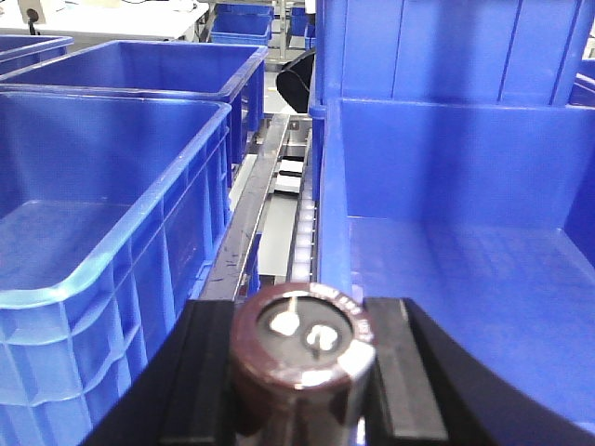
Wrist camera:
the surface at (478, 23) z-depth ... 0.543 meters
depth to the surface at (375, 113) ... 0.573 meters
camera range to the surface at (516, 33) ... 0.544 meters
